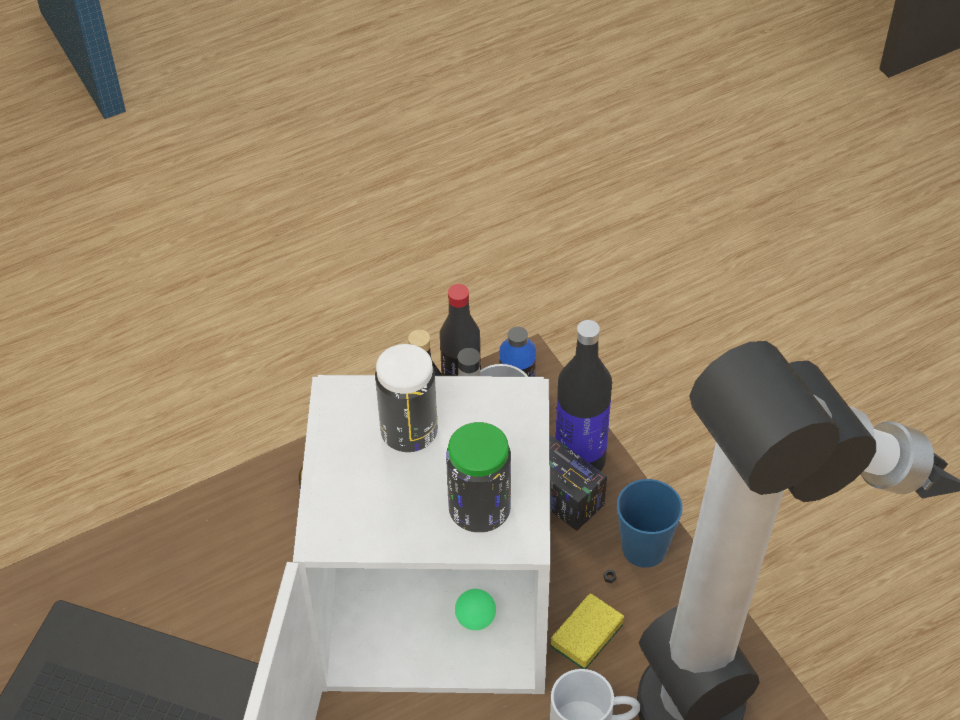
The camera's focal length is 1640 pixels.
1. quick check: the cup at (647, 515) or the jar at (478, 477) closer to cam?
jar
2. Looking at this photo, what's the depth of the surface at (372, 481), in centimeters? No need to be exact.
202
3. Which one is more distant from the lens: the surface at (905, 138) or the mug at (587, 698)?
surface at (905, 138)
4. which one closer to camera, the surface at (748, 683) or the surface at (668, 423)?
surface at (748, 683)
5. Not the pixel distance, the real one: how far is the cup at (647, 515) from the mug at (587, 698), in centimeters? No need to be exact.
29
